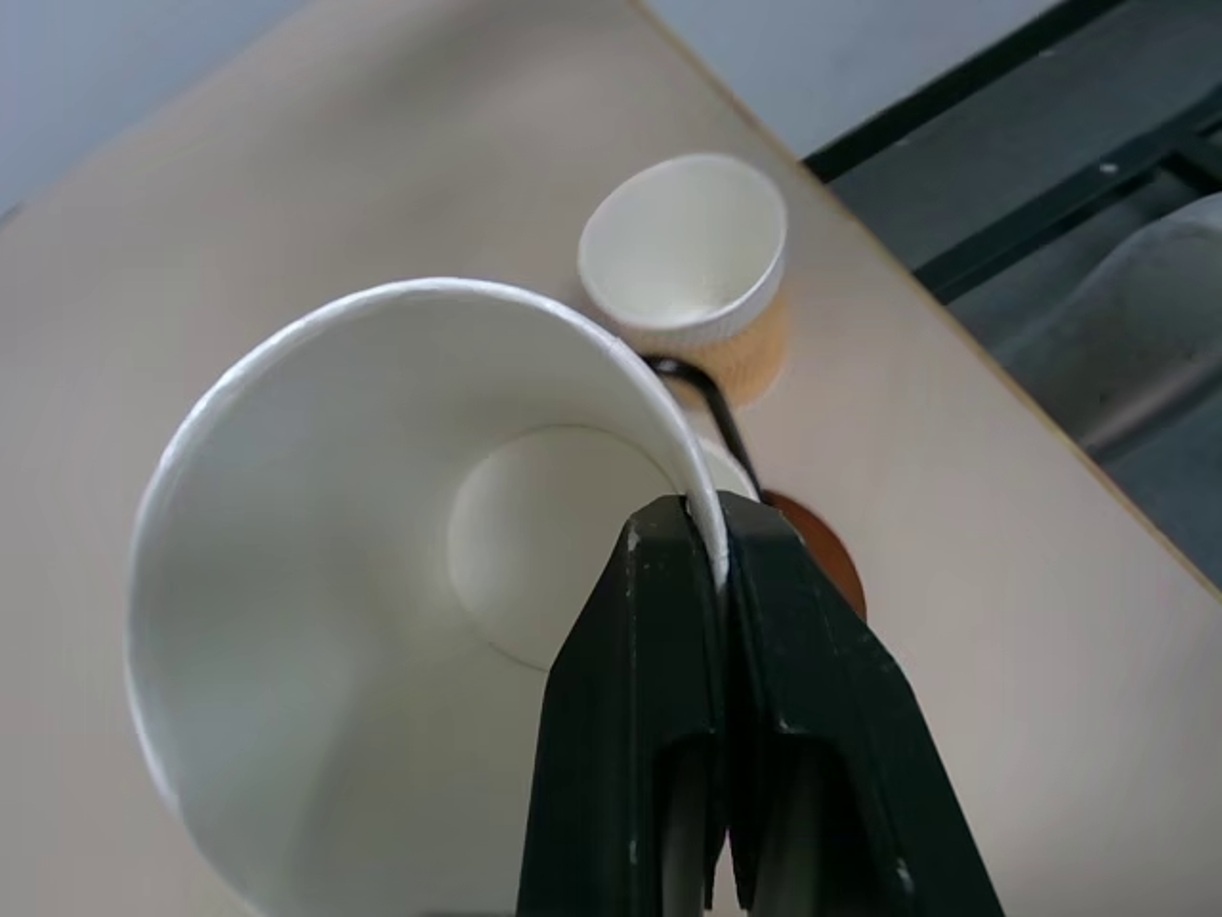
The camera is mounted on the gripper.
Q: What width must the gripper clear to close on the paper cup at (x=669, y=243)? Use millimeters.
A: Probably around 80mm.
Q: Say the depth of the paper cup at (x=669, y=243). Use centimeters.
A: I'd say 29.5cm.
